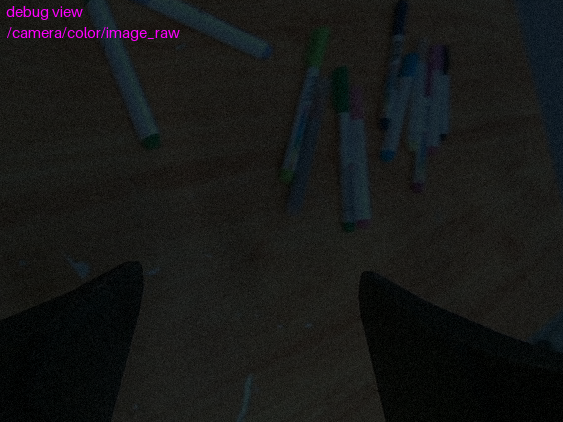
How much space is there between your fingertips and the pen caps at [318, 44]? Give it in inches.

9.6 in

